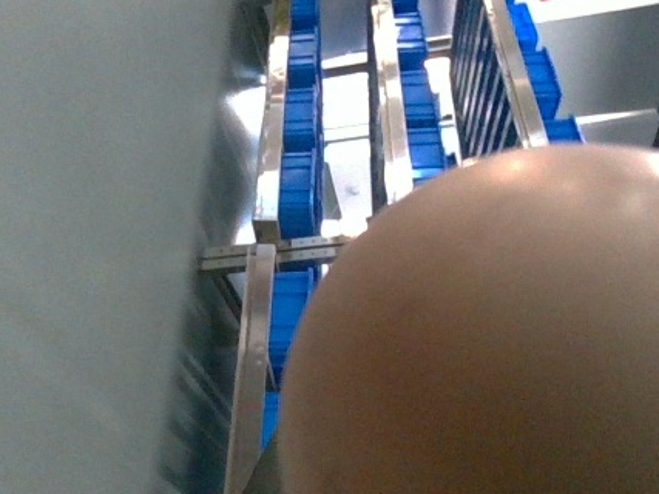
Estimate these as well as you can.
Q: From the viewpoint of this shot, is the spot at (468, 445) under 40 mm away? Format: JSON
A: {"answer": false}
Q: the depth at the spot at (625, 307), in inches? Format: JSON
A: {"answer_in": 2.5}
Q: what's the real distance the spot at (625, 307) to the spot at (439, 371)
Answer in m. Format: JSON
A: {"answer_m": 0.020}
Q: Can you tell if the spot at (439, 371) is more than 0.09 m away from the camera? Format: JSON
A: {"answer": false}
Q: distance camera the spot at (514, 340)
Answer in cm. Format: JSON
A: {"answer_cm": 6.4}
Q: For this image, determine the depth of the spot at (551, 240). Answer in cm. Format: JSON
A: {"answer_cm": 6.9}
